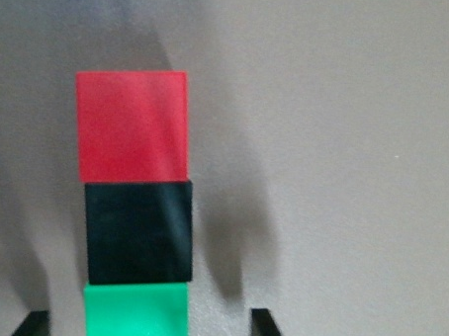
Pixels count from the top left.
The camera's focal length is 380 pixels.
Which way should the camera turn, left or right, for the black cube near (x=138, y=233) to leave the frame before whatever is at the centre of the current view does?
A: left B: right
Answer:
B
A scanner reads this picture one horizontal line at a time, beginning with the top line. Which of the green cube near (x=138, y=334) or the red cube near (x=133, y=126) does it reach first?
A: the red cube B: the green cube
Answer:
A
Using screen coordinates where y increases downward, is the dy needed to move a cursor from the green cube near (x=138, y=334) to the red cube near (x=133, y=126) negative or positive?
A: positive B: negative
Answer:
B
